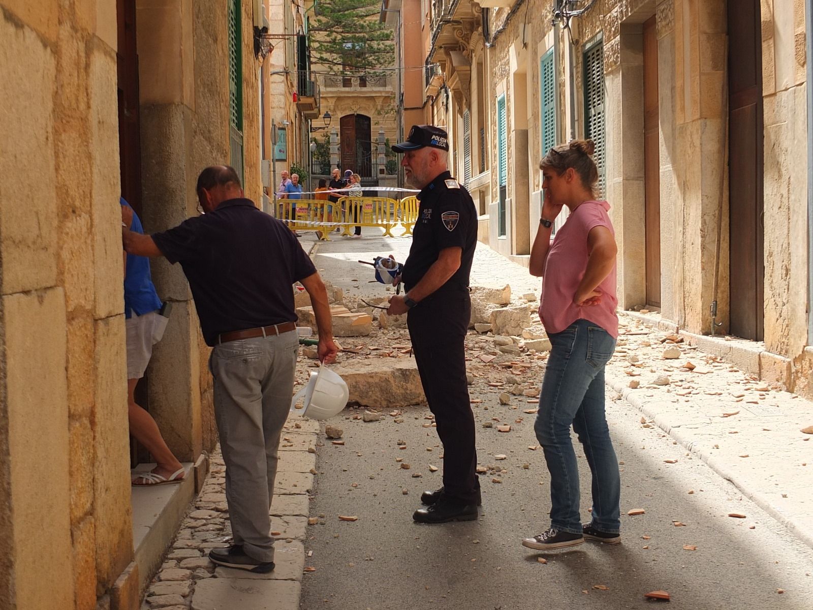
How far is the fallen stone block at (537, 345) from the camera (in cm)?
939.8
